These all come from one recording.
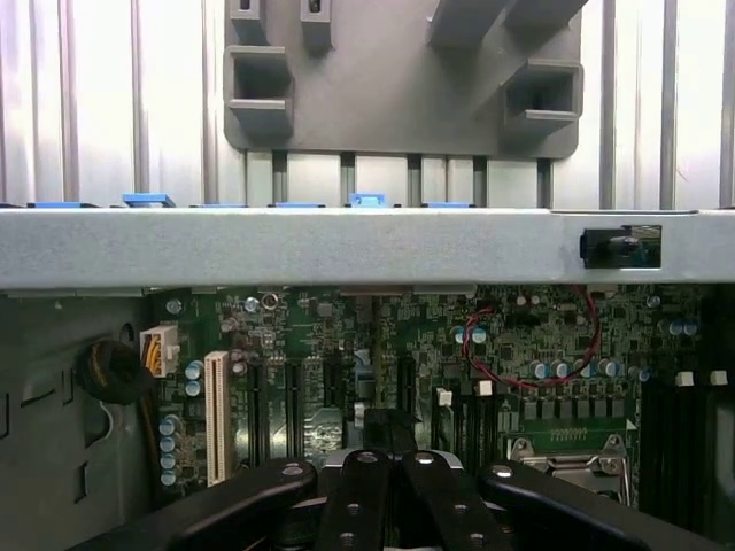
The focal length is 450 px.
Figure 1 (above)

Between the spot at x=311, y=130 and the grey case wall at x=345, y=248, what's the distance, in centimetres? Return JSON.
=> {"result_cm": 18.2}
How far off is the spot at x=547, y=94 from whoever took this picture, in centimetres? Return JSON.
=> {"result_cm": 24.7}
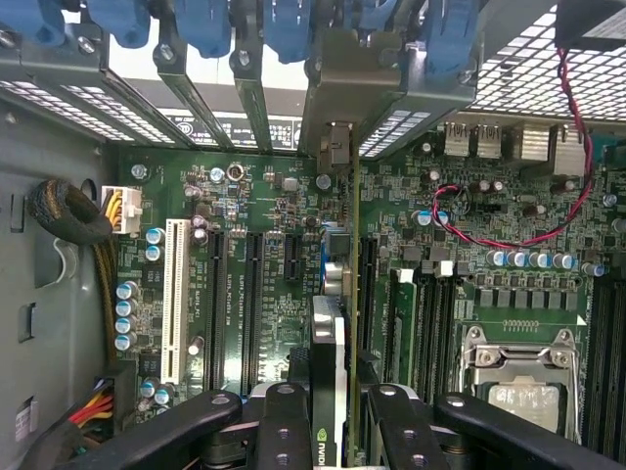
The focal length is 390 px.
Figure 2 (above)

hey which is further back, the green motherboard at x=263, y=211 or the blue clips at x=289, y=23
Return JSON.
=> {"result": "green motherboard"}
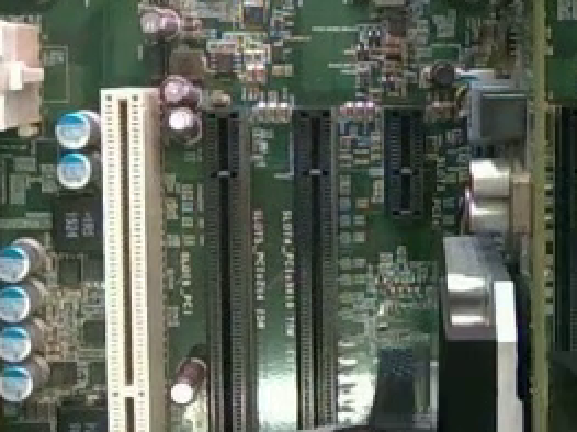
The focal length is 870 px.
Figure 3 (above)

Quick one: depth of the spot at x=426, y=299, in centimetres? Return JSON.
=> {"result_cm": 20.7}
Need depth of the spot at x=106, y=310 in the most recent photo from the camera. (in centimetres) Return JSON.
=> {"result_cm": 21.6}
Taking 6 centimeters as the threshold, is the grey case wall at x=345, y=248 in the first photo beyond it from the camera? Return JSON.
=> {"result": true}
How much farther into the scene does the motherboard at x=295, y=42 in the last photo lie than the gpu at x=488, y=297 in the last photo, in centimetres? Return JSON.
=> {"result_cm": 6.3}
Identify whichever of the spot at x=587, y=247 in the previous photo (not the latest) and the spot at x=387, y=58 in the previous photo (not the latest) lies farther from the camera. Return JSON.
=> {"result": "spot at x=587, y=247 in the previous photo (not the latest)"}
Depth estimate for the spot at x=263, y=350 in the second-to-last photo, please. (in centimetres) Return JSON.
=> {"result_cm": 21.5}
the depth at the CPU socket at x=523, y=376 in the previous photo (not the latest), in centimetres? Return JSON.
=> {"result_cm": 22.1}
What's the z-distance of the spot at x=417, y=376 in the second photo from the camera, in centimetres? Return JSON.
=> {"result_cm": 22.0}
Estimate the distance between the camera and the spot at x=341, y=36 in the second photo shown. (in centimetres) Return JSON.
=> {"result_cm": 9.9}
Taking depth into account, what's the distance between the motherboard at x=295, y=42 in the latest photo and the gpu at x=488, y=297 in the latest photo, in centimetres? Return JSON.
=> {"result_cm": 8.8}
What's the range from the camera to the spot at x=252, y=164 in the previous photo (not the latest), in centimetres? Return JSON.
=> {"result_cm": 21.2}
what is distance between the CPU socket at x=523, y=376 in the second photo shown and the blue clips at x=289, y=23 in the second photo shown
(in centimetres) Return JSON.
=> {"result_cm": 22.4}
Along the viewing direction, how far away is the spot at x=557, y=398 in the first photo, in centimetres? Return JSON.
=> {"result_cm": 25.8}
